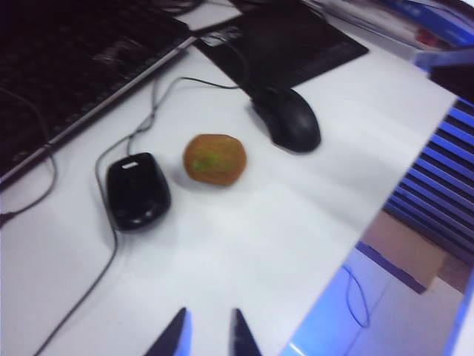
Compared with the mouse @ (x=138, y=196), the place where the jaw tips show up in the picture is lower.
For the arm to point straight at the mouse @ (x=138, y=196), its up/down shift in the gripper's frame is 88 millimeters down.
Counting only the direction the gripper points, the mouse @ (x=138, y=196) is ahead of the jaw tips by 202 millimeters.
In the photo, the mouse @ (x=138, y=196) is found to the left of the gripper.
